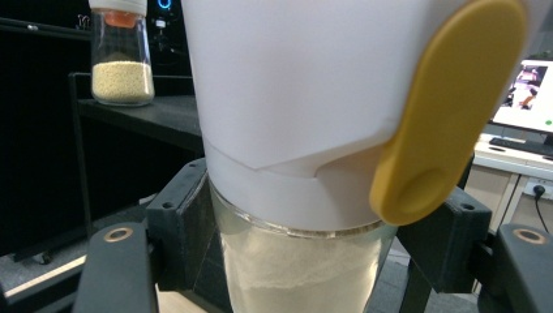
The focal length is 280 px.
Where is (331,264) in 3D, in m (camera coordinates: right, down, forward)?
(0.014, 0.026, 0.069)

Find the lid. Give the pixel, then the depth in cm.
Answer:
(307, 98), 4.7 cm

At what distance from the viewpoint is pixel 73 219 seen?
1.167 metres

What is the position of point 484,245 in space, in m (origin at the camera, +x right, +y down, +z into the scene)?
(0.051, 0.022, 0.069)

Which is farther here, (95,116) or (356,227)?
(95,116)

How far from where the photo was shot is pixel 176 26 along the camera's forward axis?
1.317 m

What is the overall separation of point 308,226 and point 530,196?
1.594 meters

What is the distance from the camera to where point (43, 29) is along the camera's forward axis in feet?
2.999

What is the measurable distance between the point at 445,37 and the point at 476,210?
5.0 centimetres

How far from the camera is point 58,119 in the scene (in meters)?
1.021

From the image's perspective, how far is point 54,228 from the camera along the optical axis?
1108 mm

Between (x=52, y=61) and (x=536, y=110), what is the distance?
222.7cm

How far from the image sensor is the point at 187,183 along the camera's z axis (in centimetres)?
8.2

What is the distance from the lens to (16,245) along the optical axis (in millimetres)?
1011

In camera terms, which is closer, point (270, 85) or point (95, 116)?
point (270, 85)

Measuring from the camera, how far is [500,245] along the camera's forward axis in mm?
63

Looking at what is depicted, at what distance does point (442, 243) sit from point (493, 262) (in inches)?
0.44

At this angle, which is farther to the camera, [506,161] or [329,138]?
[506,161]
